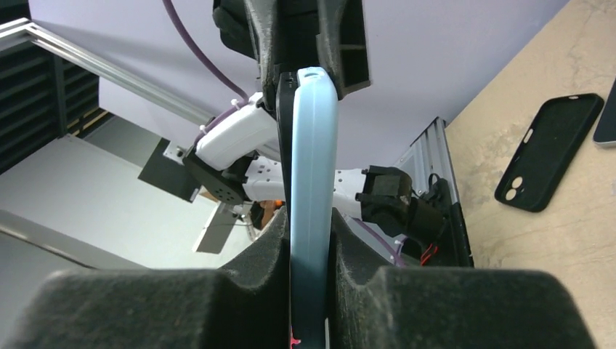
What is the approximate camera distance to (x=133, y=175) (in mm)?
2981

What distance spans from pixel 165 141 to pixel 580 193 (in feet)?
4.133

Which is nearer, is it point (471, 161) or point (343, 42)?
point (343, 42)

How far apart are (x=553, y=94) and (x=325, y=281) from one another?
1.557ft

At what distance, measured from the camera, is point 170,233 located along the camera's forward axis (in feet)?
9.177

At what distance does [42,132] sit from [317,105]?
362.2cm

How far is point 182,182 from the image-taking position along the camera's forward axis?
1.238 m

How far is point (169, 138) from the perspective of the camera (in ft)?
3.766

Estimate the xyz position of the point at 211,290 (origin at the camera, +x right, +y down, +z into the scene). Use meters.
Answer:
(-0.011, 0.012, 0.034)

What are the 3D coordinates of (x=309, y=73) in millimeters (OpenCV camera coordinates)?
(-1, -35, 103)

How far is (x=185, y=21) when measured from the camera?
2.122 feet

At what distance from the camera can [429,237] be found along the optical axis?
486mm

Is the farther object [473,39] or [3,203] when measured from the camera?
[3,203]

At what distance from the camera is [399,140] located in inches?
29.65

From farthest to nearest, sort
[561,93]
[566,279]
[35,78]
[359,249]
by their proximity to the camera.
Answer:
1. [35,78]
2. [561,93]
3. [566,279]
4. [359,249]

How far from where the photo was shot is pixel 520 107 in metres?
0.471

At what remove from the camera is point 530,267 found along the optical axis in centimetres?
34.2

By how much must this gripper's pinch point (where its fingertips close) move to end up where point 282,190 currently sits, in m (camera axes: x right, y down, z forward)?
(-0.048, 0.001, 0.353)

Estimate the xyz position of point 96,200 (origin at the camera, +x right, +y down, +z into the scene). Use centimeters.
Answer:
(-192.0, 18.0, 275.3)

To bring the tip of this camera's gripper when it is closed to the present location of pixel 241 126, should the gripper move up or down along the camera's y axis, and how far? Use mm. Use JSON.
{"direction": "up", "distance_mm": 83}

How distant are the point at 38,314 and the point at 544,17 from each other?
696 millimetres

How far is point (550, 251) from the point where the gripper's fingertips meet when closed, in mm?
314

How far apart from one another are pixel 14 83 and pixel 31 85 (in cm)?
10.0

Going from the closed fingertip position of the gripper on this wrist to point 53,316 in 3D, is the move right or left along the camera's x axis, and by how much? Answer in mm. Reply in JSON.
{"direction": "left", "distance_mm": 25}

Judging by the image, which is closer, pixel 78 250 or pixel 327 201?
pixel 327 201

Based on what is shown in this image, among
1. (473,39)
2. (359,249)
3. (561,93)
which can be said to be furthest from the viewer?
(473,39)

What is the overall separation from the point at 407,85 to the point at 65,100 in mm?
3241
